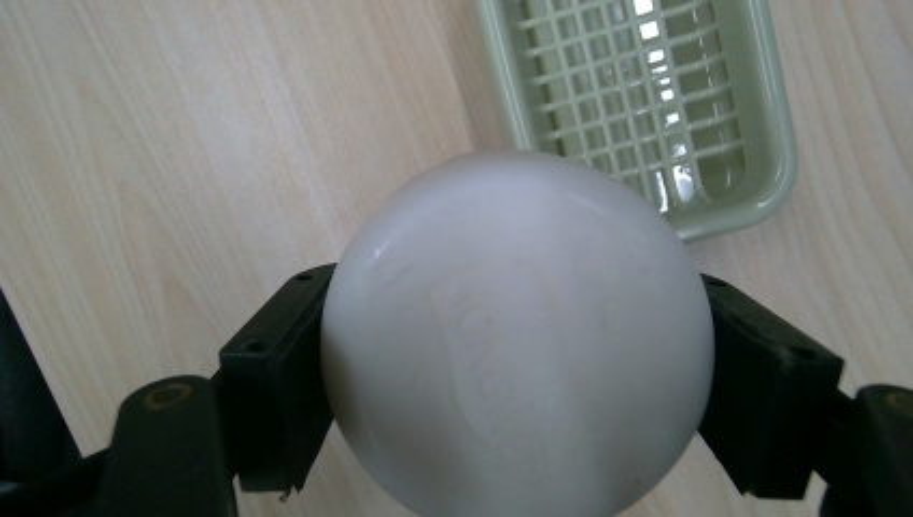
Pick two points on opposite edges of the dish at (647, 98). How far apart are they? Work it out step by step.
Physical span ≈ 8.5 cm
Edges: (511, 120), (789, 120)
Apparent span = 789 − 511 = 278 px
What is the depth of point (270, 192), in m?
0.189
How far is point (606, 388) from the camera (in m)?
0.069
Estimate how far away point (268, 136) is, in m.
0.187
